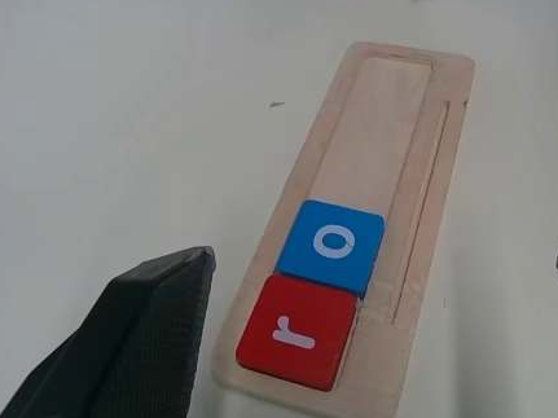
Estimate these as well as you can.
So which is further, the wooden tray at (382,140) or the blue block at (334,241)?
The wooden tray.
